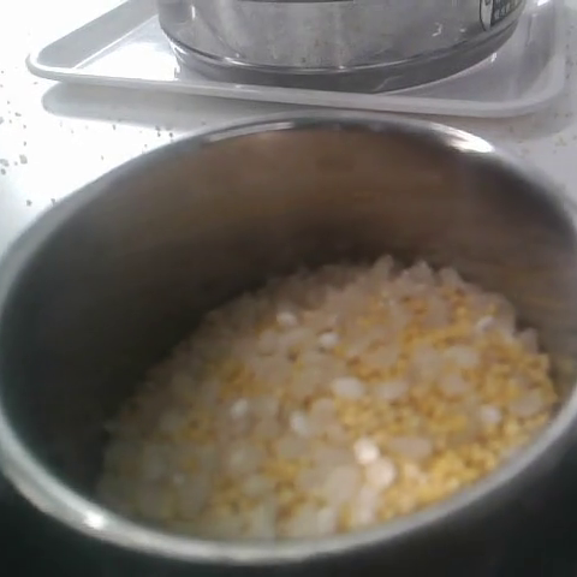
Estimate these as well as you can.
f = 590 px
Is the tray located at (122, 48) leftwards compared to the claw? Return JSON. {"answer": true}
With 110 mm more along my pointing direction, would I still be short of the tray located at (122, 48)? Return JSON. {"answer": true}
